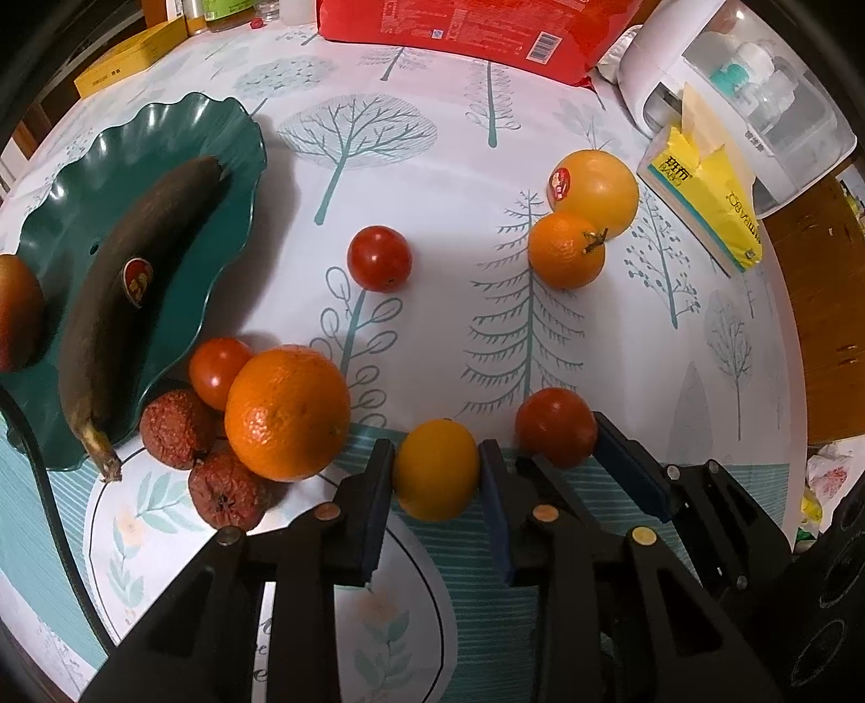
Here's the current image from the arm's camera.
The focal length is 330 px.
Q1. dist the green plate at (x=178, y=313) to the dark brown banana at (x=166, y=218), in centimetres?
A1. The distance is about 4.7cm.

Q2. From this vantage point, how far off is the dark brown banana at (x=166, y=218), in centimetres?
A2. It's 10.3cm away.

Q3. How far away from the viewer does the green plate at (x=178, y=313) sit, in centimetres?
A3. Its depth is about 10.9cm.

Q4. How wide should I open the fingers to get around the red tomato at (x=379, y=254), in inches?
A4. Around 1.0in across.

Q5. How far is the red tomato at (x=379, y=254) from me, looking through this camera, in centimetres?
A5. I'd estimate 12.3cm.

